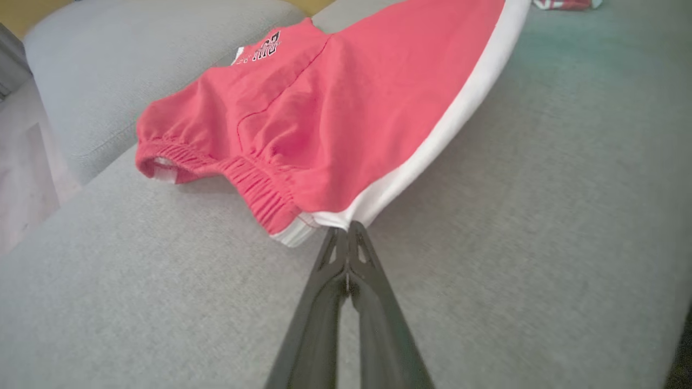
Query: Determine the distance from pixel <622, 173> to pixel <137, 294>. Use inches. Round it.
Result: around 13 in
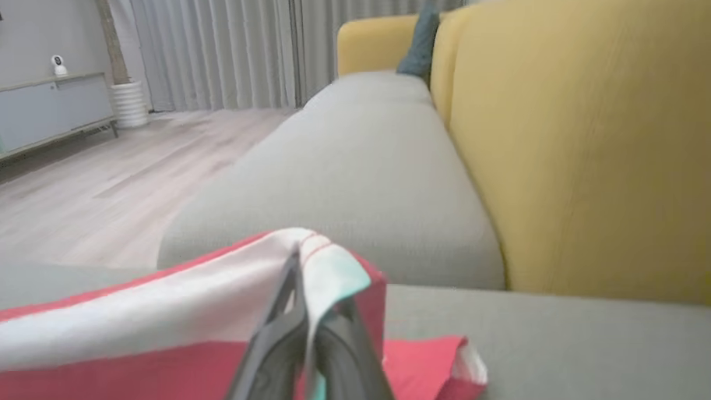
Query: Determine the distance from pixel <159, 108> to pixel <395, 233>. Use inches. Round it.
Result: around 162 in
